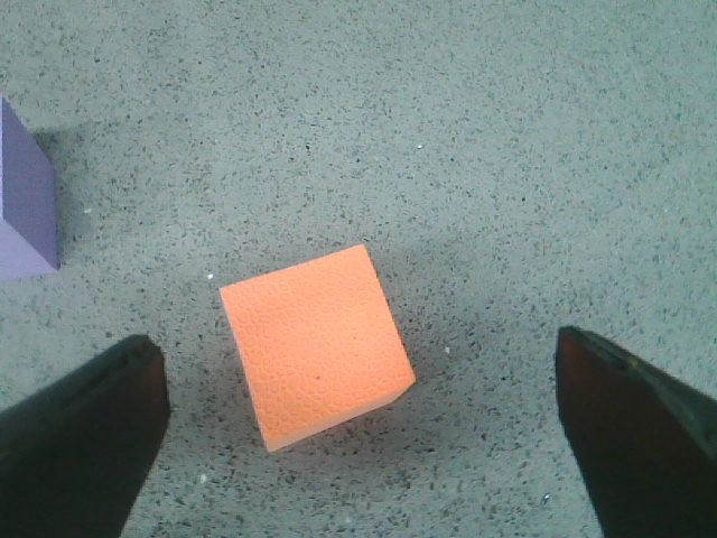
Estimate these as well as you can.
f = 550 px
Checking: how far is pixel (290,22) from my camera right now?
About 0.344 m.
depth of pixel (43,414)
Looks like 0.069 m.
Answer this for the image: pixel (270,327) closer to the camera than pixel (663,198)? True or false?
true
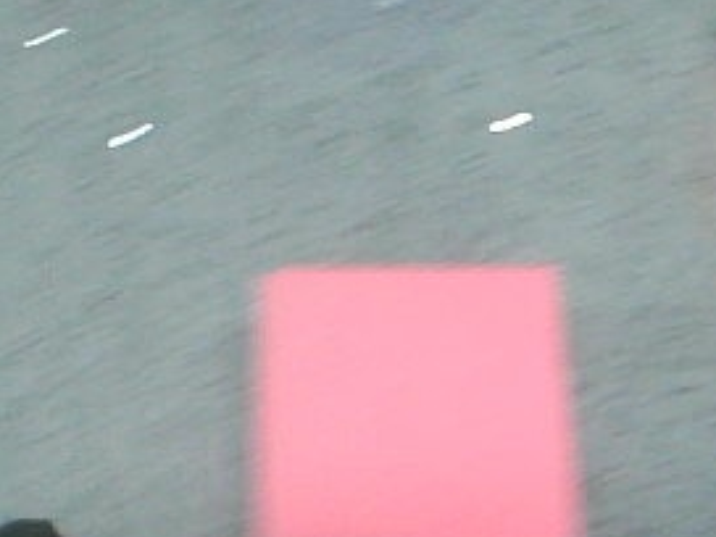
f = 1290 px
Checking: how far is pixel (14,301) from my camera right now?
About 0.327 m.
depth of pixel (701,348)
Looks like 0.333 m.
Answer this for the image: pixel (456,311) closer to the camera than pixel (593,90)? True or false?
true
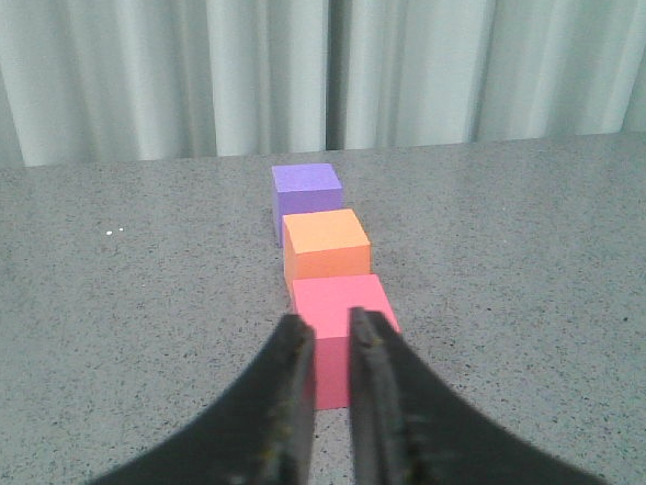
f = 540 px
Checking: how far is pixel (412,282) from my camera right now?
About 0.473 m.
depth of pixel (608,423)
Looks like 0.348 m.
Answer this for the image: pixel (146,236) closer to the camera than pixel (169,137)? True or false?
true
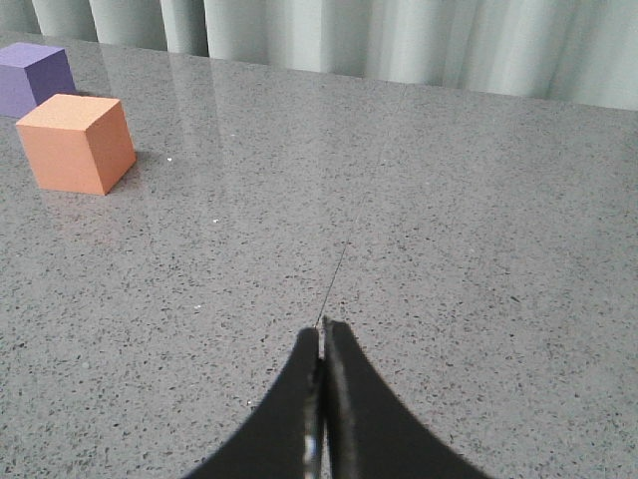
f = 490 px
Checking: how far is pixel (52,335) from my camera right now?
About 0.304 m.
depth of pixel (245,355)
Looks like 0.295 m.
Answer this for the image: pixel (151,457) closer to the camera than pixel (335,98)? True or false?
true
